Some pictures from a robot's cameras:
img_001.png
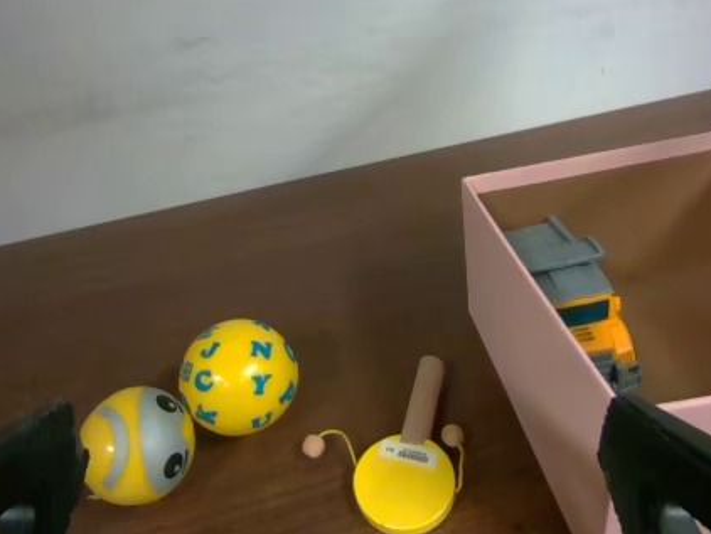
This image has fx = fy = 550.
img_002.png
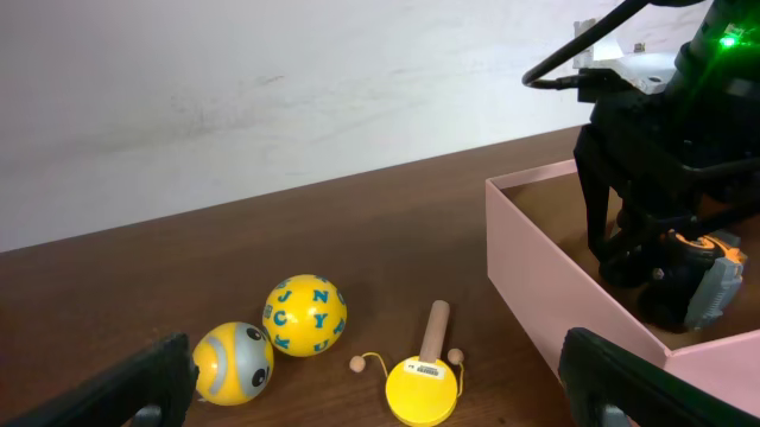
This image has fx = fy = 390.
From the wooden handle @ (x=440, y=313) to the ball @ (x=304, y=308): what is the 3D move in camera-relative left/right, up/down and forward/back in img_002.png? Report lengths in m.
0.103 m to the left, then 0.011 m up, then 0.031 m back
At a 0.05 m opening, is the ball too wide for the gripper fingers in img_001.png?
Yes
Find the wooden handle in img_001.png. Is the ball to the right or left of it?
Left
